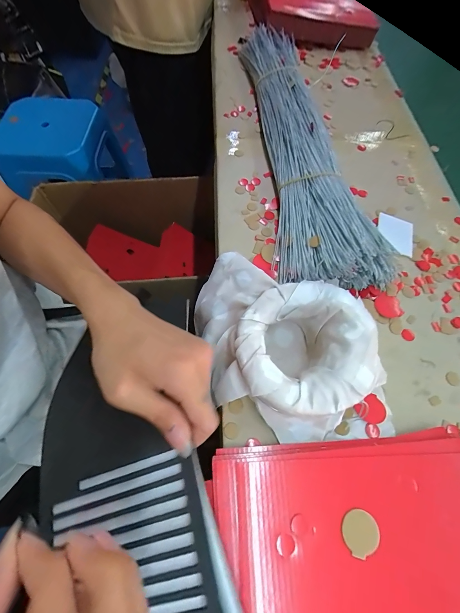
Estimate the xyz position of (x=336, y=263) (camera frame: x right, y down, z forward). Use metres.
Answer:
(0.111, -0.045, 0.286)

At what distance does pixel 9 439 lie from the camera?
0.303 metres

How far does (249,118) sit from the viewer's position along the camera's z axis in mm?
452

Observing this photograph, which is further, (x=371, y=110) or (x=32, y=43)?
(x=32, y=43)

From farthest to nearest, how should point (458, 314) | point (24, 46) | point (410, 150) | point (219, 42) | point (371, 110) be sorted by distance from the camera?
point (24, 46) → point (219, 42) → point (371, 110) → point (410, 150) → point (458, 314)

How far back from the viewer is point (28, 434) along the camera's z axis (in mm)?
311

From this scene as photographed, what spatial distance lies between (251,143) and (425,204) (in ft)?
0.882

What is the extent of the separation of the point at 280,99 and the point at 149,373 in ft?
1.487

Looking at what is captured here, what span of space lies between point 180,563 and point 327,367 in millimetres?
162

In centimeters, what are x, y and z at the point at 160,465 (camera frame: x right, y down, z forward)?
(-4.9, 11.1, 19.1)

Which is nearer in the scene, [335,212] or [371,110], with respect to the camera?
[335,212]

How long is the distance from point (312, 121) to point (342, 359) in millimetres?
332

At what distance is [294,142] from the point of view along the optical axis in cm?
37.4

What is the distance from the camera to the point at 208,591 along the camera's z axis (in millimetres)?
154

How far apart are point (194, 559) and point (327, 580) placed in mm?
107

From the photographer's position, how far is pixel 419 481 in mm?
222

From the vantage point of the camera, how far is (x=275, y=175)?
381 millimetres

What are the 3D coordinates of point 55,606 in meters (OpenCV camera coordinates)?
(-0.064, 0.111, 0.100)

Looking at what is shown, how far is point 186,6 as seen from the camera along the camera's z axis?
0.562m

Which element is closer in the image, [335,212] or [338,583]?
[338,583]

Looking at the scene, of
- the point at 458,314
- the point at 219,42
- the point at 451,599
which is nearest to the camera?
the point at 451,599

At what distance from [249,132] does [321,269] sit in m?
0.288

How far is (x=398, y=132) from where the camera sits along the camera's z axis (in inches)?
16.44
